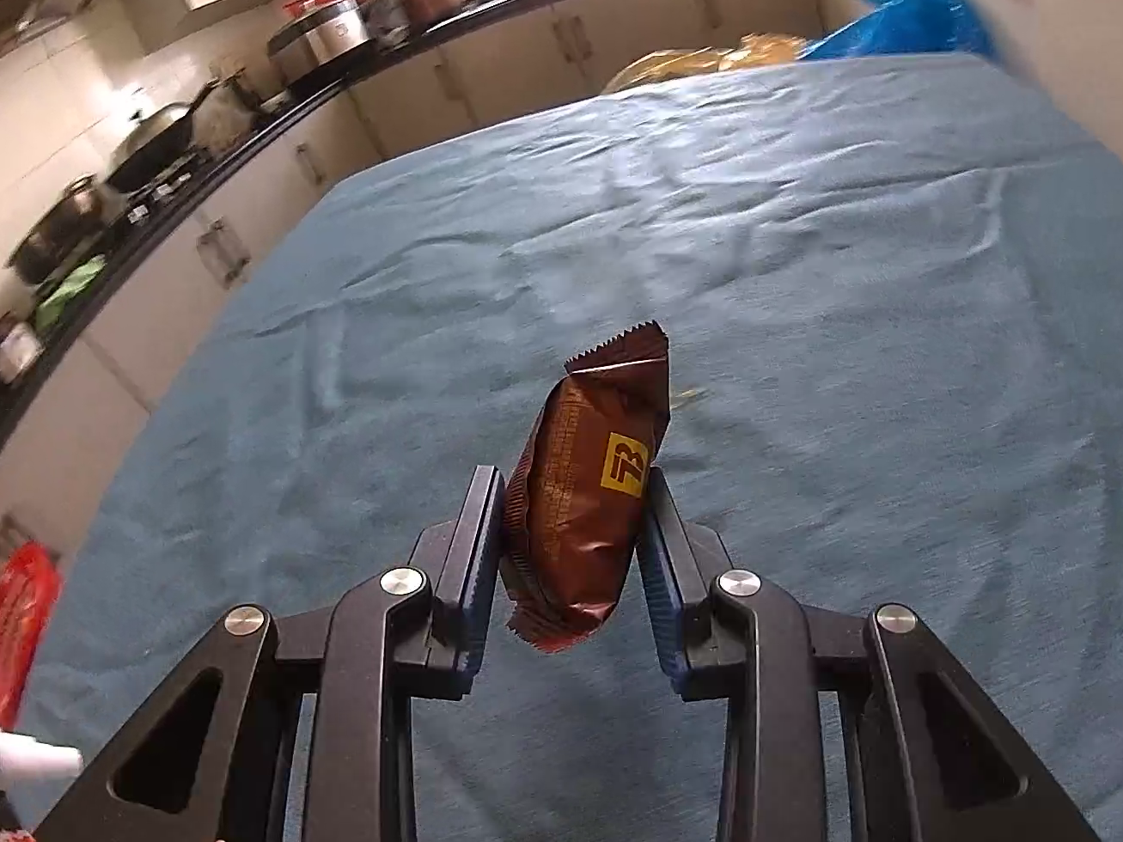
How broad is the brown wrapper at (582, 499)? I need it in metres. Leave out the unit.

0.027

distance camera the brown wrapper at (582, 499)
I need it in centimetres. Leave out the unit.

9.9

